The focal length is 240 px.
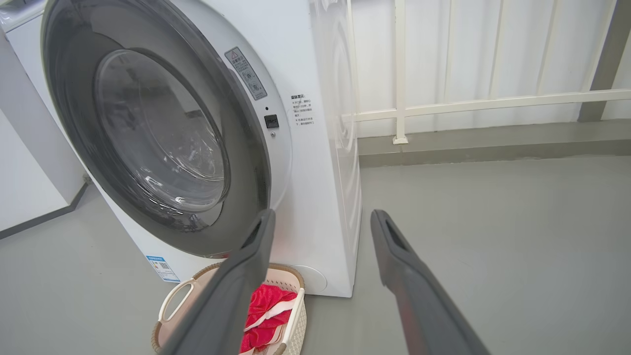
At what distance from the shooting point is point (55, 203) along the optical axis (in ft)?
4.826

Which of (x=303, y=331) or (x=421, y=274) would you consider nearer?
(x=421, y=274)

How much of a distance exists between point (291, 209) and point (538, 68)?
1.371m

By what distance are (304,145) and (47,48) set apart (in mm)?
450

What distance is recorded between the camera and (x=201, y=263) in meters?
0.662

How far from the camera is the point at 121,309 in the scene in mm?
732

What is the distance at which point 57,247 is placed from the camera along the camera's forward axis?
1167 millimetres

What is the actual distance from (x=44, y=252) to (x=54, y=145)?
696mm

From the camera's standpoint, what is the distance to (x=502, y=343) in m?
0.471

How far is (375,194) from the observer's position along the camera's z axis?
107.1 centimetres

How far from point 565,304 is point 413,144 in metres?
0.912

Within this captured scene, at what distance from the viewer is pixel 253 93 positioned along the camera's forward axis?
401 mm

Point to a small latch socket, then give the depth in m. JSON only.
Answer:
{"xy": [270, 121], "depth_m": 0.419}

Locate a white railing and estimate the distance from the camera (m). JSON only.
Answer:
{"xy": [469, 103], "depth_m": 1.150}

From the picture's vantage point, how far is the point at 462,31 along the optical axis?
3.476 feet

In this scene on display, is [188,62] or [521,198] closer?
[188,62]

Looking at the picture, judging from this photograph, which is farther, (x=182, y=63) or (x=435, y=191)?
(x=435, y=191)

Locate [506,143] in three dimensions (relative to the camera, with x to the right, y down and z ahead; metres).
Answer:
(0.888, -0.249, 1.089)

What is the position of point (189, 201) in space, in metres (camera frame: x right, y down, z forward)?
(-0.282, 0.011, 0.548)
